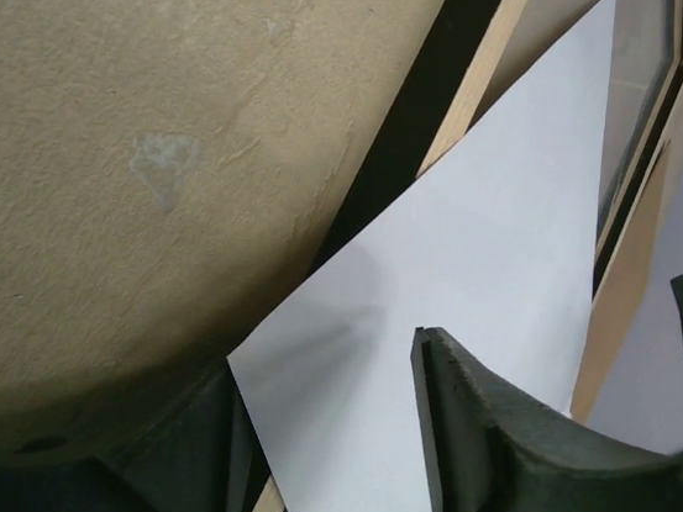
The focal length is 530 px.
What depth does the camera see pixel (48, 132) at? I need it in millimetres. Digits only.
97
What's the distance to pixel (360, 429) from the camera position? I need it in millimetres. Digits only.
179
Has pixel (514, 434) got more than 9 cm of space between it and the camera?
no
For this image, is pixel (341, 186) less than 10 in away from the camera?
yes
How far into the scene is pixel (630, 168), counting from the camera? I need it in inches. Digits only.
17.2
